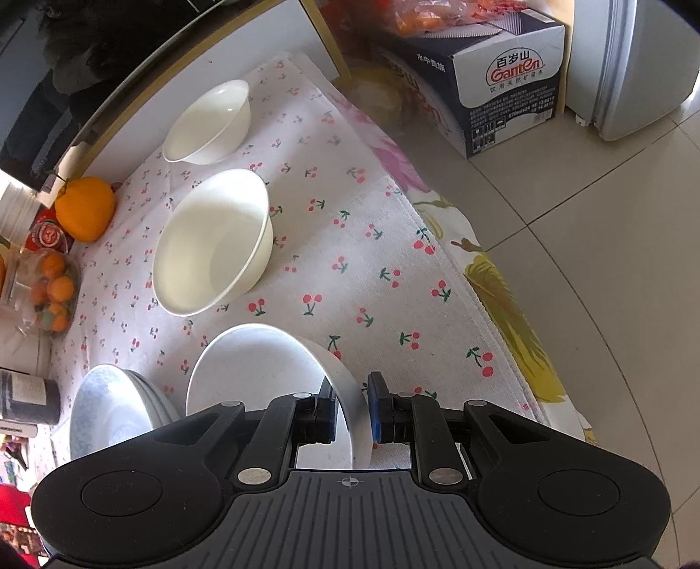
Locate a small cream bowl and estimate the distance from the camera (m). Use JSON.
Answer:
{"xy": [210, 123], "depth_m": 0.301}

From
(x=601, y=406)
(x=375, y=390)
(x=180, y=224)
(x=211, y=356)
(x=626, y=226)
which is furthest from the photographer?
(x=626, y=226)

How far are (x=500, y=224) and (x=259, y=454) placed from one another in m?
0.524

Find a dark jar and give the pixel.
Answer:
(26, 402)

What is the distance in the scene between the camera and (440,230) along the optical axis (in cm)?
19.2

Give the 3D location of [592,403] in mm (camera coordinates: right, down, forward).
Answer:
(354, 150, 367)

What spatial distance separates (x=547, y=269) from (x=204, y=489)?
0.520m

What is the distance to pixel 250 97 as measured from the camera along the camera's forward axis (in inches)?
12.49

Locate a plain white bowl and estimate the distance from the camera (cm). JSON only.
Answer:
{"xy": [259, 377], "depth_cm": 16.5}

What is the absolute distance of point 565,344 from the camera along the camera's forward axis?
0.406 meters

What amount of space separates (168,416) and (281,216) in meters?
0.168

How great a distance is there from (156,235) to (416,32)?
0.460 metres

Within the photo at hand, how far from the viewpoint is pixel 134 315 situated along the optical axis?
0.905ft

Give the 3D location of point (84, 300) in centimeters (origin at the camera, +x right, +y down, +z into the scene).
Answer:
(-35.2, -0.2, 32.3)

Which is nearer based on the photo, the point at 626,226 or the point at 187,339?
the point at 187,339

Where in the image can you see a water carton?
(508, 83)

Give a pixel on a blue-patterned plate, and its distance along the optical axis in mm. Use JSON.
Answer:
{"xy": [109, 407], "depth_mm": 221}

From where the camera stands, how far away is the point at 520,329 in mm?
163

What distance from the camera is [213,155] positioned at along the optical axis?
0.888ft

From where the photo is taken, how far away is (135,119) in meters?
0.325

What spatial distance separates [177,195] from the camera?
29.9 centimetres

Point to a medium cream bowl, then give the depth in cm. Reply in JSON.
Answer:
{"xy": [214, 240], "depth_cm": 25.2}

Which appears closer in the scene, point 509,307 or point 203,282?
point 509,307
